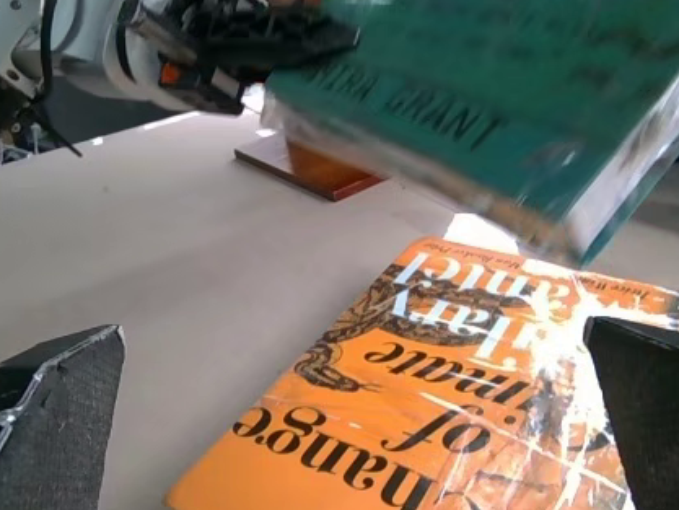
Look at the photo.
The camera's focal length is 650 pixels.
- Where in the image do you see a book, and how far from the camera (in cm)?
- 562,46, 21.4 cm
